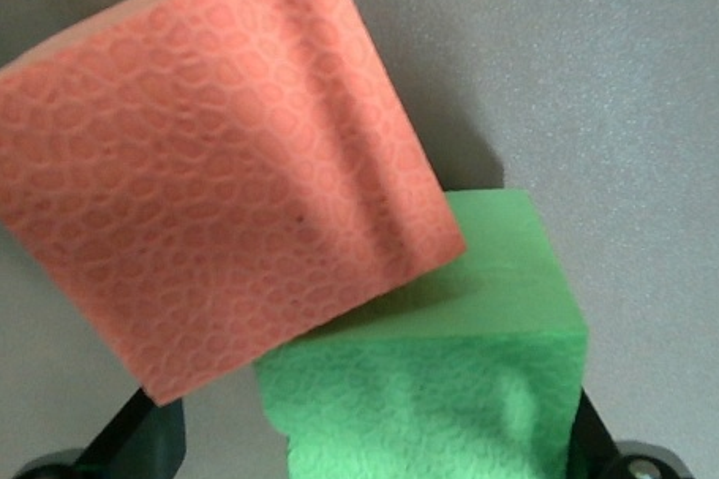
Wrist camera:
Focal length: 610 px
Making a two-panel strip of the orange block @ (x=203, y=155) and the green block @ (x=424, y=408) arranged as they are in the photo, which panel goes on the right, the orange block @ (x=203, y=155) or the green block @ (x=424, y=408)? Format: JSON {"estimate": "the green block"}
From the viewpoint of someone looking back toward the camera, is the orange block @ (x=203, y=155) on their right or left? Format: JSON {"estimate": "right"}
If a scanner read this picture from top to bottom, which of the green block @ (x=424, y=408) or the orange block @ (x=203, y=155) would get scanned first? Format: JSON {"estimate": "the orange block"}
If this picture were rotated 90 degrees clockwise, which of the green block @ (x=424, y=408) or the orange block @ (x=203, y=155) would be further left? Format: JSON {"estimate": "the green block"}
